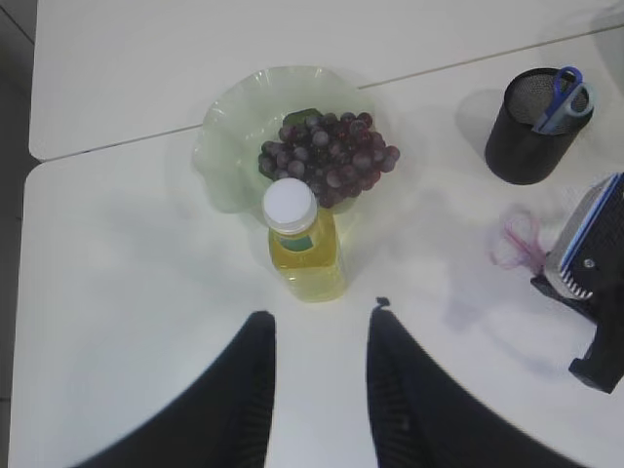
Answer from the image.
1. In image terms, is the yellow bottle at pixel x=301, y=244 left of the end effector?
yes
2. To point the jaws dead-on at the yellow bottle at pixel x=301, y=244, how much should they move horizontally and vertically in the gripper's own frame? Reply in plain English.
The alignment correction needed for the yellow bottle at pixel x=301, y=244 in the gripper's own frame is 1 centimeter to the left and 8 centimeters down.
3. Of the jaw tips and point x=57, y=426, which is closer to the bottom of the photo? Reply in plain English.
Point x=57, y=426 is nearer the bottom of the photo than the jaw tips.
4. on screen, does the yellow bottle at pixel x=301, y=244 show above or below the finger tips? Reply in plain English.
In the image, the yellow bottle at pixel x=301, y=244 is above the finger tips.
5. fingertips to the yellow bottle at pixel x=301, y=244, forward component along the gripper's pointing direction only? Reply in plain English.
In the gripper's forward direction, the gap from the tips to the yellow bottle at pixel x=301, y=244 measures 26 centimeters.
